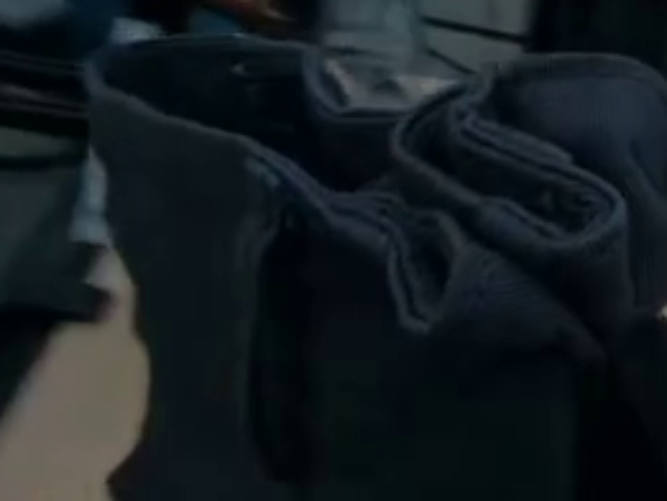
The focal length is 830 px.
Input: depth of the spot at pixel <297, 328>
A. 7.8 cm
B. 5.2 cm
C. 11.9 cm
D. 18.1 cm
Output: C. 11.9 cm
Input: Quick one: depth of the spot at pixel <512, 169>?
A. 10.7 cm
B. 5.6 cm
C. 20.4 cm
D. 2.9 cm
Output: A. 10.7 cm
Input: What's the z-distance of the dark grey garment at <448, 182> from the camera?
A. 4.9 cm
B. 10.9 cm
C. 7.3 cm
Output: B. 10.9 cm
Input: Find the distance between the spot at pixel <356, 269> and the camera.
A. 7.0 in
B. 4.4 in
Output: B. 4.4 in
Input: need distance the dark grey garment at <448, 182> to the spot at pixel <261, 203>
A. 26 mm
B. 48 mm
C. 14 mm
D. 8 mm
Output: A. 26 mm
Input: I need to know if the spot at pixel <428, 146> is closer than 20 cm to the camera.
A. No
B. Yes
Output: B. Yes
